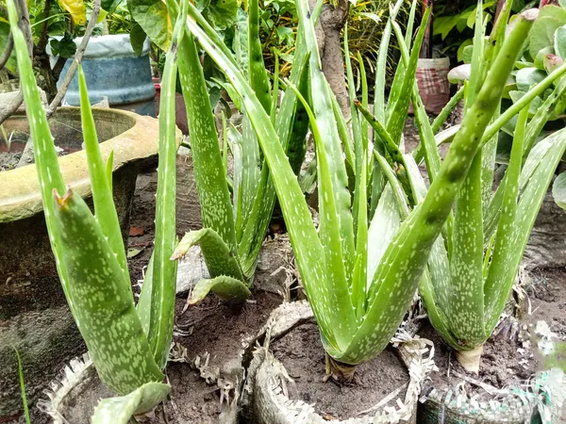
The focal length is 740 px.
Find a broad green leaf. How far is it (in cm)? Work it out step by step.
Location: (164, 212)
Opposite edges: (161, 367), (184, 0)
Size in the image = √((184 - 161)² + (367 - 0)²) = 368 px
True size ≈ 38.6 cm
Distance = focal length · true size / size in the image = 740 · 38.6 / 368 = 77.6 cm
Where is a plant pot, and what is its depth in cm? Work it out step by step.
Location: (114, 74)
Opposite edges: (48, 47), (155, 92)
Size in the image = √((155 - 48)² + (92 - 47)²) = 116 px
True size ≈ 32.7 cm
Distance = focal length · true size / size in the image = 740 · 32.7 / 116 = 208.6 cm
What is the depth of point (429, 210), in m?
0.66
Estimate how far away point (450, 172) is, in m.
0.63
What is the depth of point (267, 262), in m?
1.11
